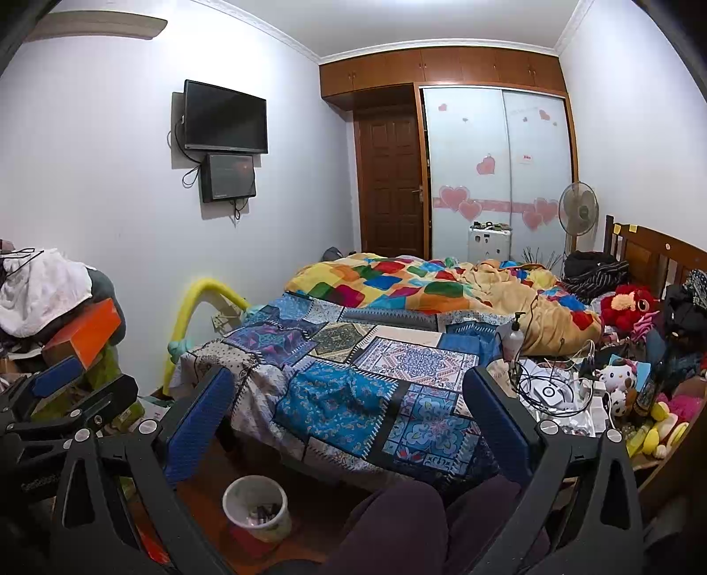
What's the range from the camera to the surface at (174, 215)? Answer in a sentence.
The camera sees the surface at (174, 215) at a depth of 1.21 m.

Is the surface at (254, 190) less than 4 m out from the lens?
Yes.

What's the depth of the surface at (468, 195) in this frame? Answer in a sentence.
Seen from the camera, the surface at (468, 195) lies at a depth of 2.22 m.

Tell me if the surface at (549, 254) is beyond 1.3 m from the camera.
Yes.

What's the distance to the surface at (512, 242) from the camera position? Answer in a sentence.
The range from the camera to the surface at (512, 242) is 2.18 m.

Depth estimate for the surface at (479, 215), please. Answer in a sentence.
The image puts the surface at (479, 215) at a depth of 2.24 m.

